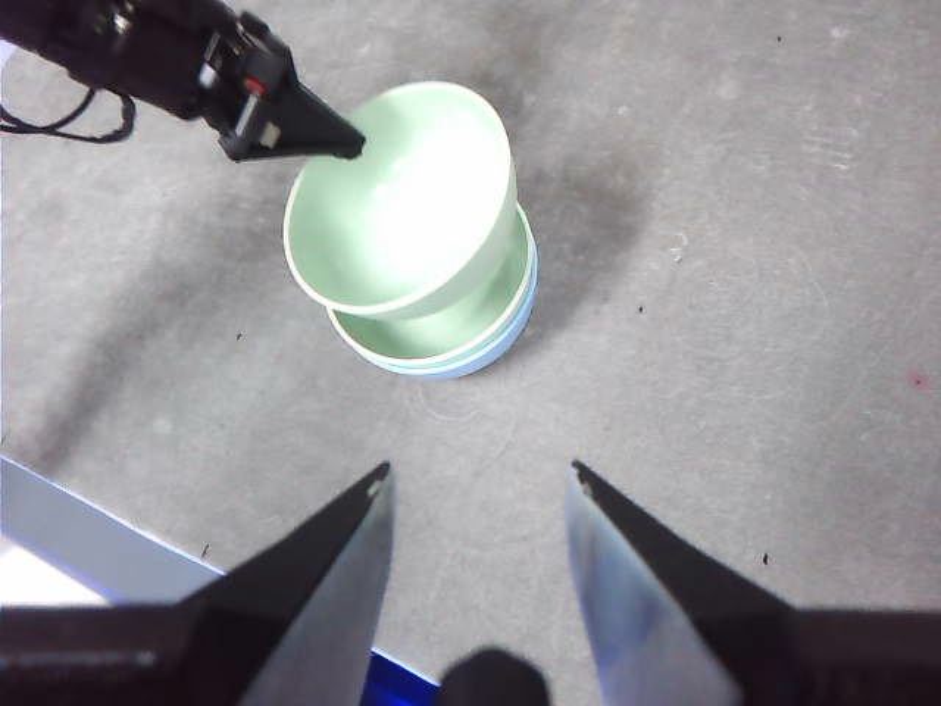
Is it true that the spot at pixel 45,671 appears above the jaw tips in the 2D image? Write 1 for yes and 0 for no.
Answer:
0
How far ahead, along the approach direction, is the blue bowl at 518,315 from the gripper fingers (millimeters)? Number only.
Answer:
259
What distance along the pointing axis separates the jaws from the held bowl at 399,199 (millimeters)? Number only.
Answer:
291
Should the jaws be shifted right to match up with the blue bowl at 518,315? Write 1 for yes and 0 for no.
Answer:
1
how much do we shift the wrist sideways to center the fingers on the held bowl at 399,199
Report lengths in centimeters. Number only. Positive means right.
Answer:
-5
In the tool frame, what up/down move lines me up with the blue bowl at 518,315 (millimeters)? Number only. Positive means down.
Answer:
50
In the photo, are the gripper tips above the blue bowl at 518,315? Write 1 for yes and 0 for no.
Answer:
0
